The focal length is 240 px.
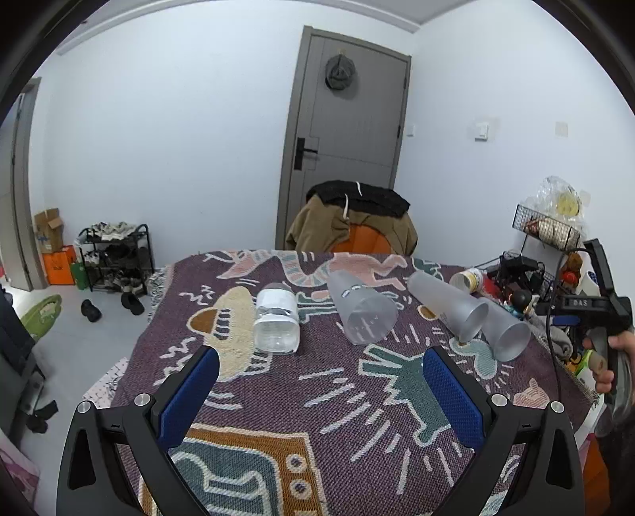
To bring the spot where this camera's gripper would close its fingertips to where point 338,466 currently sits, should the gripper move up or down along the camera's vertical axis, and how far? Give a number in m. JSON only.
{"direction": "down", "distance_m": 0.155}

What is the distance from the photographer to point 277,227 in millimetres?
1783

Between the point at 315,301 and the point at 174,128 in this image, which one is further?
the point at 174,128

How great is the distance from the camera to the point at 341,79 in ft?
4.13

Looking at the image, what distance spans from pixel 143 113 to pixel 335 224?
5.336ft

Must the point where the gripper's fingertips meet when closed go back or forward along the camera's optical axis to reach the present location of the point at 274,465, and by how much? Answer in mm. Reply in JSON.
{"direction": "forward", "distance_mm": 52}

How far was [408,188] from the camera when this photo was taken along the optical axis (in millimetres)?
1624

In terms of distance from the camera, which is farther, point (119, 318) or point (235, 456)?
point (119, 318)

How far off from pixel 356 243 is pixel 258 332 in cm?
95.4

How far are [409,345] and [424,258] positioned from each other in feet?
4.09

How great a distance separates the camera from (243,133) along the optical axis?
1.41 metres

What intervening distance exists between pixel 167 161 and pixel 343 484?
1903mm

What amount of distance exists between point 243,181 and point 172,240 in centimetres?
71.5

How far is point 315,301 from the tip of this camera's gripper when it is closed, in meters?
0.33

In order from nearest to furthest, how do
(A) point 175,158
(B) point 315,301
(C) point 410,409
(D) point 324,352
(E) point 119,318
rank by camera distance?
(C) point 410,409 → (D) point 324,352 → (B) point 315,301 → (E) point 119,318 → (A) point 175,158

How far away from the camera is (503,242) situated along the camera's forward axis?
87.9 cm

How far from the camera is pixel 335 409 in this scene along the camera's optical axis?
0.26 m

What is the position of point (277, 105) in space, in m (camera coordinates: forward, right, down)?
(1.363, -0.291, -1.166)

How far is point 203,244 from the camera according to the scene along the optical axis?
1704 mm

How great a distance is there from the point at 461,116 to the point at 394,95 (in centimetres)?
70.2

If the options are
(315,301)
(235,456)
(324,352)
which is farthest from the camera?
(315,301)

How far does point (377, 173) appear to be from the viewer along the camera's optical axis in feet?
5.76

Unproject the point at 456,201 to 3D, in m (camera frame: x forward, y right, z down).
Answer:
(1.170, 0.765, -0.415)

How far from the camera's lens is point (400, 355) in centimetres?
35.4

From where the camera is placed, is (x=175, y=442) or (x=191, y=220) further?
(x=191, y=220)

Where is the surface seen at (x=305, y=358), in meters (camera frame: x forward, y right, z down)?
(0.328, -0.020, 0.115)

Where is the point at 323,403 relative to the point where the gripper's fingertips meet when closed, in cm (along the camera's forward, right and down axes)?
(13.3, 0.4, 11.7)
